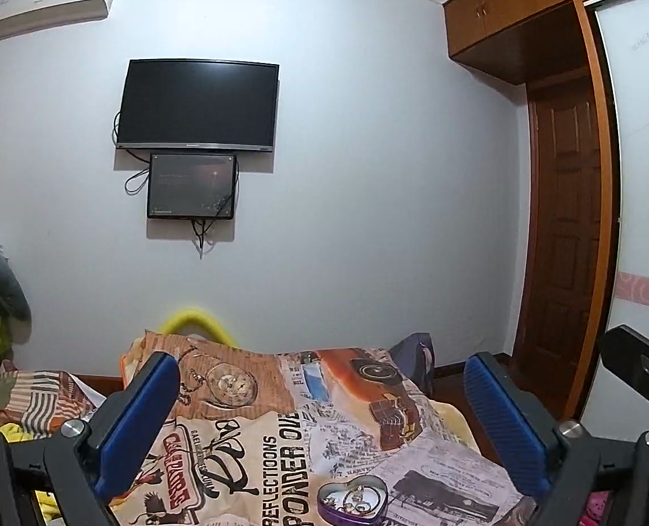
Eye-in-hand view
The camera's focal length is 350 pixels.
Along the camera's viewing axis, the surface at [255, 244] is 1.61 m out.
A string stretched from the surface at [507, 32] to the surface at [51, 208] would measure 2.46 m.
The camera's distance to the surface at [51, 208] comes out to 1.26 m.
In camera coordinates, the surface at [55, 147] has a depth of 1.22 m.
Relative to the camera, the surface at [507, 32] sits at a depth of 1.33 m.
